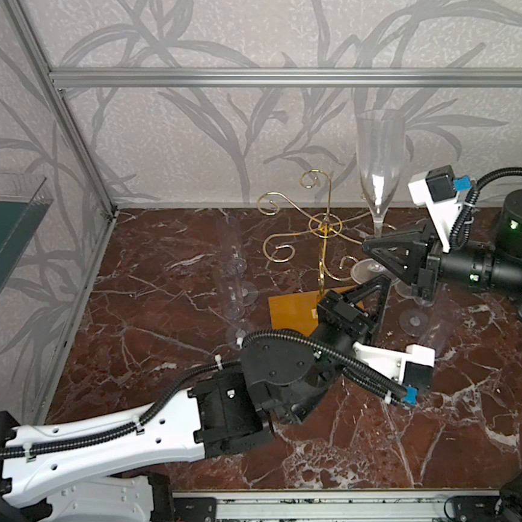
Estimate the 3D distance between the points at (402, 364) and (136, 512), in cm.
42.5
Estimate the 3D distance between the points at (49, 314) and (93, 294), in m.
0.100
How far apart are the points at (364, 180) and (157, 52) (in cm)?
65.8
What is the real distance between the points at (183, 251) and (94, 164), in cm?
32.1
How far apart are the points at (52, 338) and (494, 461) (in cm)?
96.2
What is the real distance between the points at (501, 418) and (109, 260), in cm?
96.7
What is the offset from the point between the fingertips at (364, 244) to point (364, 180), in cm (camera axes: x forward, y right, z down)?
-5.1, -0.8, -7.7
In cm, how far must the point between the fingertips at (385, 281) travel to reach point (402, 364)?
11.7
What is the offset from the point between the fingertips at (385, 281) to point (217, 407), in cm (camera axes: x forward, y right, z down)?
-10.3, -19.7, 12.4
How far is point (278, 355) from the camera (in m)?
0.421
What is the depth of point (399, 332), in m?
0.990
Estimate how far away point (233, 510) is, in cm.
77.0
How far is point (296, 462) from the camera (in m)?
0.816
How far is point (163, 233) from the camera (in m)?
1.184
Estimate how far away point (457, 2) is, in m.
0.871
